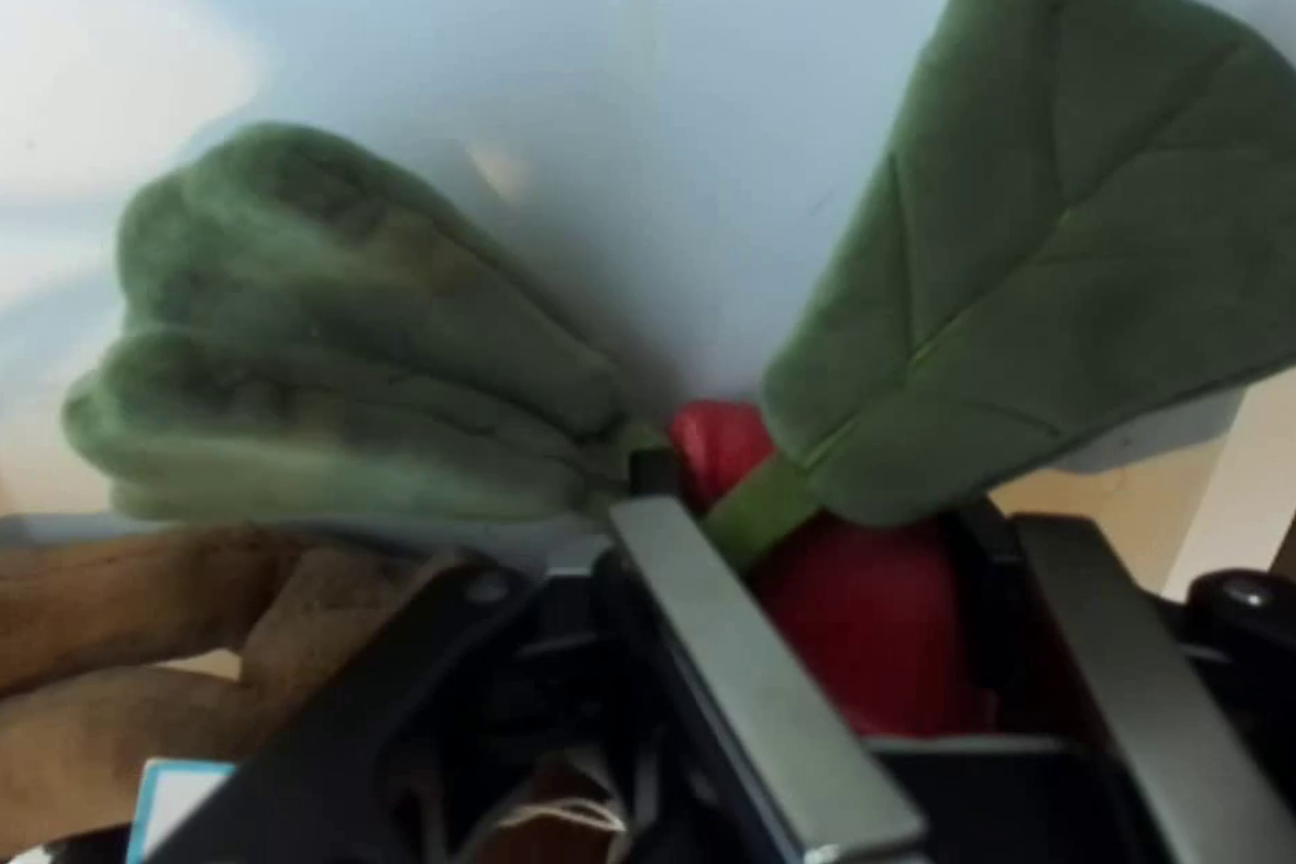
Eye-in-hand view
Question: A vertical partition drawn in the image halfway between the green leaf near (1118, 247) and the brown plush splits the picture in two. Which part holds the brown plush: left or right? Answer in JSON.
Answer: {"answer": "left"}

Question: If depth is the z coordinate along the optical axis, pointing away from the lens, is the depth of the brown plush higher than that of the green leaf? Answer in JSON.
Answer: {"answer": "yes"}

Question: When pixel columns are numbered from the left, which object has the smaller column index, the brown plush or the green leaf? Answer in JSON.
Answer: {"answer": "the brown plush"}

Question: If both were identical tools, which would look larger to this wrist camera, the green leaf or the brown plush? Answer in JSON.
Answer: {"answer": "the green leaf"}

